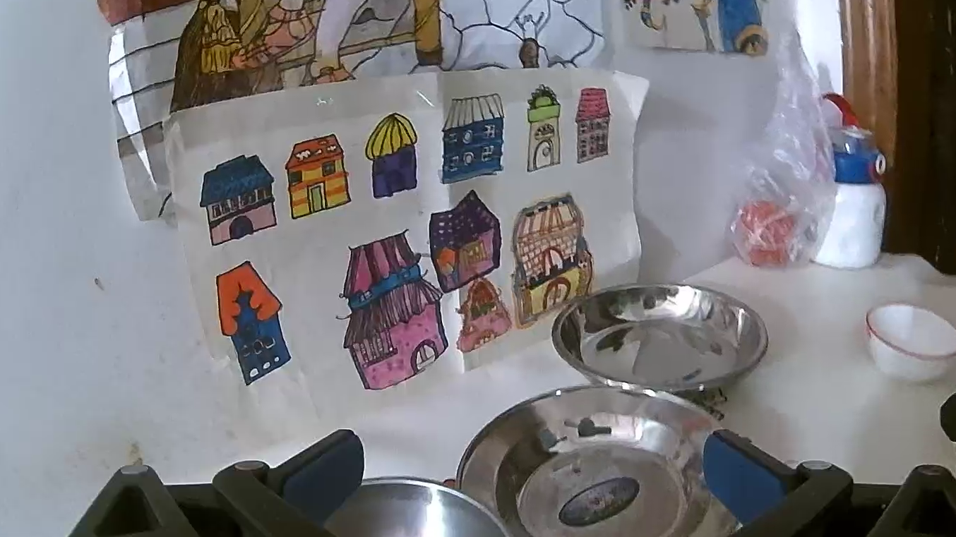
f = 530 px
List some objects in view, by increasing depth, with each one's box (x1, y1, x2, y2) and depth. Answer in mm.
1. paper house drawing: [200, 155, 277, 246]; 277 mm
2. paper house drawing: [216, 261, 290, 385]; 304 mm
3. paper house drawing: [286, 135, 350, 219]; 305 mm
4. paper house drawing: [365, 113, 417, 198]; 327 mm
5. colorful wall poster: [166, 68, 647, 428]; 359 mm
6. paper house drawing: [442, 95, 504, 184]; 361 mm
7. paper house drawing: [344, 232, 447, 390]; 374 mm
8. paper house drawing: [429, 191, 501, 292]; 383 mm
9. paper house drawing: [527, 86, 561, 172]; 390 mm
10. paper house drawing: [458, 278, 512, 353]; 412 mm
11. metal bowl: [552, 285, 768, 394]; 416 mm
12. paper house drawing: [575, 88, 611, 163]; 419 mm
13. paper house drawing: [512, 194, 593, 327]; 437 mm
14. clear plastic bag: [730, 32, 836, 267]; 504 mm

